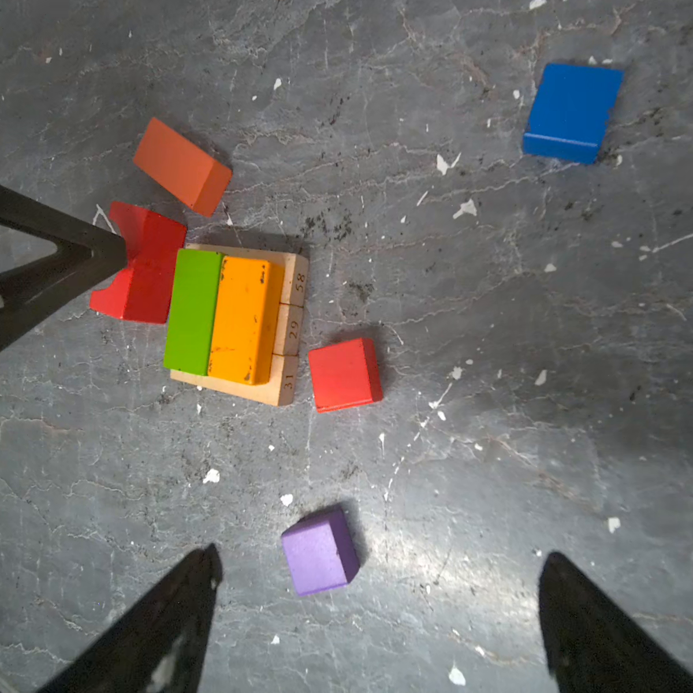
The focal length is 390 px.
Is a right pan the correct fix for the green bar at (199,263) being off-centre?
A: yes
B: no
B
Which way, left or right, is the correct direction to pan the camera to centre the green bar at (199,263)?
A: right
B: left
B
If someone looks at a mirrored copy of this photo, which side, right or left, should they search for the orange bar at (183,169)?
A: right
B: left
A
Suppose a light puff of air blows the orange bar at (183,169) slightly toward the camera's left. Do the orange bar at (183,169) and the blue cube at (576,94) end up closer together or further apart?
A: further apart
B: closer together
A
